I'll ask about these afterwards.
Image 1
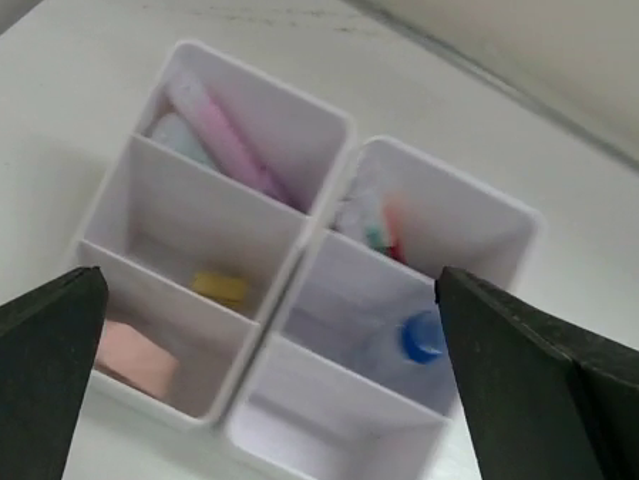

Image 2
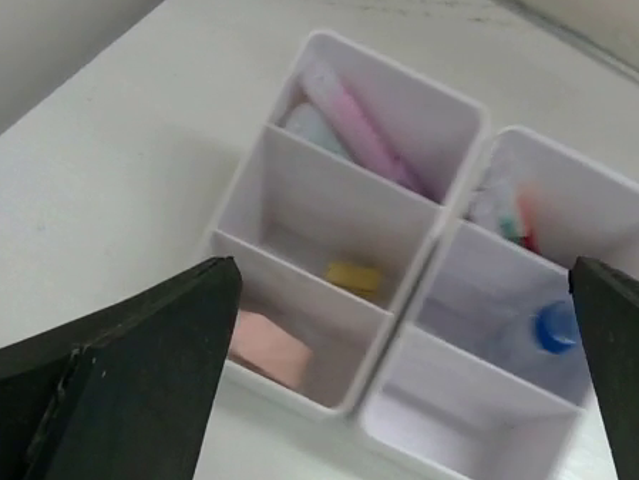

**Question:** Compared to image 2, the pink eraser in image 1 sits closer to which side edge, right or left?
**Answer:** Left

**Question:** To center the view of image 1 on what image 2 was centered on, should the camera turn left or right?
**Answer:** Left

